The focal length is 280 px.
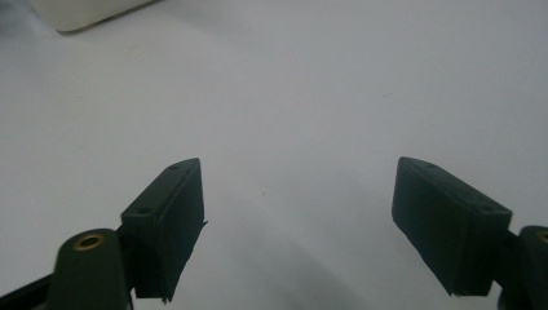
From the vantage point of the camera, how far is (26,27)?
322 mm

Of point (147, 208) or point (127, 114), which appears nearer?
point (147, 208)

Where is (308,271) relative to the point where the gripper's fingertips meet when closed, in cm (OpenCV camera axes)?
(0.8, 5.0, 2.3)

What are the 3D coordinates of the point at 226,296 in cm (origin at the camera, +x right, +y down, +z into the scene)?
(-2.2, 6.6, 13.1)

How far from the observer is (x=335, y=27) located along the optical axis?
0.278 meters

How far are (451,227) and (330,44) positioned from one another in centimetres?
22.4

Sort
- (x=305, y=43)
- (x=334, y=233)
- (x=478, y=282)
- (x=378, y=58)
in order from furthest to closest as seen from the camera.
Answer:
(x=305, y=43)
(x=378, y=58)
(x=334, y=233)
(x=478, y=282)

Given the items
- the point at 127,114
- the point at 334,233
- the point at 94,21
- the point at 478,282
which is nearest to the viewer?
the point at 478,282

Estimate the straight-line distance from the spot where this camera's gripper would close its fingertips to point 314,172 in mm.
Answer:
62

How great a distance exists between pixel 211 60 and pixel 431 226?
22.9 centimetres

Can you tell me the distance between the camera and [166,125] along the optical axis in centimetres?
20.6

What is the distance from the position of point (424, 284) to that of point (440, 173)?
7.3cm

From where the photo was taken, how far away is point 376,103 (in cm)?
20.6

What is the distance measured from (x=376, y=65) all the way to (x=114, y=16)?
30.1 centimetres

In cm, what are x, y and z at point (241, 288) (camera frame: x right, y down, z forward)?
(-1.5, 6.4, 13.3)

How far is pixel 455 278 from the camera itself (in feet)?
0.227

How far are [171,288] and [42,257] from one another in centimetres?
12.6

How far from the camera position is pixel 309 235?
0.147m

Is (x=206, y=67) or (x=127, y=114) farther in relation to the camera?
(x=206, y=67)

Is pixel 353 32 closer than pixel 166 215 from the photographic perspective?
No

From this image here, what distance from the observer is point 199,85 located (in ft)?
0.763

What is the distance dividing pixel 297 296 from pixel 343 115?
12.3 cm

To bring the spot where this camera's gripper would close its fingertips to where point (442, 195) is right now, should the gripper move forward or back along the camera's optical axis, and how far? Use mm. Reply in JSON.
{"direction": "back", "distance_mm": 38}

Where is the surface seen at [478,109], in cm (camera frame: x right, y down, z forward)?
(14.5, -3.2, 19.6)

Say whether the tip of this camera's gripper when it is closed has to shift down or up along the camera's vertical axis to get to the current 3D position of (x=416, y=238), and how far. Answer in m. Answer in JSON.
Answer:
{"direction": "down", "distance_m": 0.019}

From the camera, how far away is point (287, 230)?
150 millimetres

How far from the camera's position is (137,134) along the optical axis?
202 millimetres
